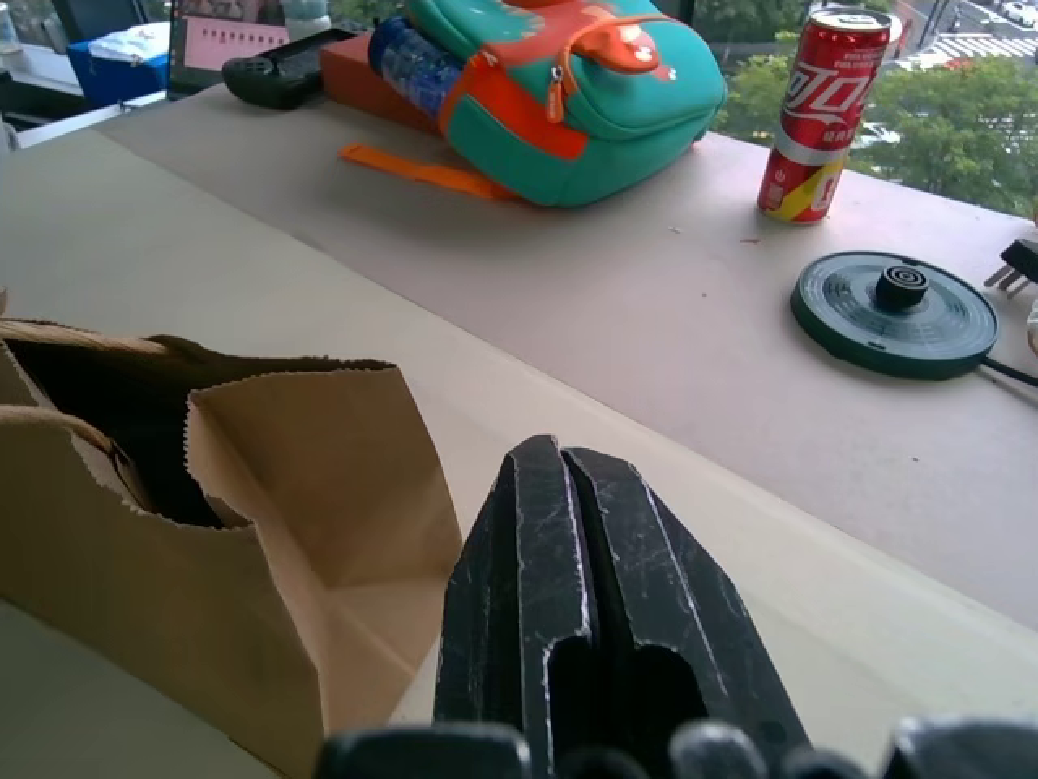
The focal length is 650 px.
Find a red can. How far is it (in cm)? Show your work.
Location: (845, 41)
Edge pixels: (785, 100), (857, 125)
Apparent size = sqrt((857 - 785)**2 + (125 - 100)**2) = 76 px
True size ~ 5.2 cm
Distance = focal length * true size / apparent size = 650 * 5.2 / 76 = 44.5 cm
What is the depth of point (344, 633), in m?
0.209
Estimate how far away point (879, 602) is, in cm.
27.2
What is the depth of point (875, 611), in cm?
27.0
